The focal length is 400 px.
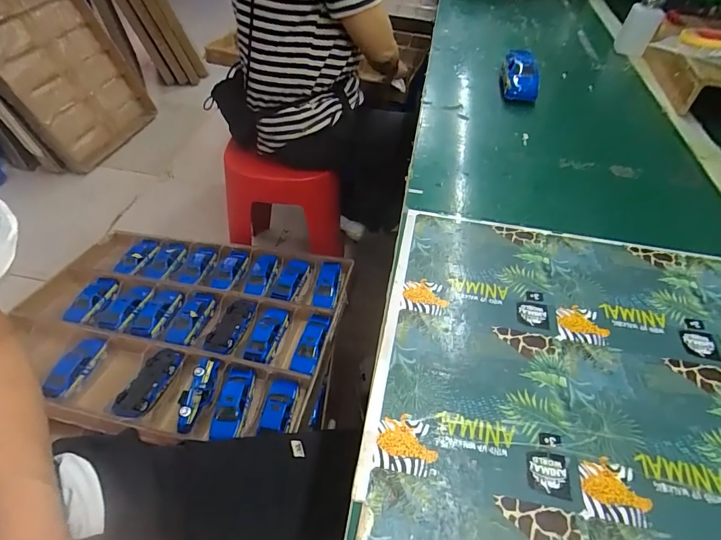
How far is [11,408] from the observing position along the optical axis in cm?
29.0

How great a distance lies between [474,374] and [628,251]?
9.69 inches

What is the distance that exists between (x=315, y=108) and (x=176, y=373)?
58.4cm

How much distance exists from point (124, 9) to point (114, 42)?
0.32m

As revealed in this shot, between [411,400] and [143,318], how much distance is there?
0.70 metres

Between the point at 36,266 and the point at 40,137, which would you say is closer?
the point at 36,266

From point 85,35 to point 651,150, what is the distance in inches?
89.78

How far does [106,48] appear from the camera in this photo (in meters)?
1.90

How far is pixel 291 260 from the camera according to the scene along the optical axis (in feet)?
3.10

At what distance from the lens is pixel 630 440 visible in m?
0.30

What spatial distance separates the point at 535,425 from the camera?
0.30 meters

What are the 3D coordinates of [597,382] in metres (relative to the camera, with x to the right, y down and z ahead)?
(0.196, 0.093, 0.331)

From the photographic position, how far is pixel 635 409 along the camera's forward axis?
1.039 ft

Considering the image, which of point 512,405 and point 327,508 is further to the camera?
point 327,508

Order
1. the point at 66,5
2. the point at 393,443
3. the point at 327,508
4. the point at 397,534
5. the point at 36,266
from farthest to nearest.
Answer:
1. the point at 66,5
2. the point at 36,266
3. the point at 327,508
4. the point at 393,443
5. the point at 397,534

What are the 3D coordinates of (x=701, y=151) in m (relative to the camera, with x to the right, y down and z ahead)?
(0.481, -0.168, 0.566)

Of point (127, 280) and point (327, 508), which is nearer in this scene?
point (327, 508)

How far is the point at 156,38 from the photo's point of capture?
85.56 inches

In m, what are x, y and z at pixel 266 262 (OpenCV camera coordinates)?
(-0.231, -0.017, 0.985)

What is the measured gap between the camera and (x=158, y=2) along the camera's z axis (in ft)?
6.96

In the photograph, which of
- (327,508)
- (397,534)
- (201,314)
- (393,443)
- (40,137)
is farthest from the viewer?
(40,137)

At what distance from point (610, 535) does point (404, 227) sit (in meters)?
0.31

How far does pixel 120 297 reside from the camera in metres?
0.88
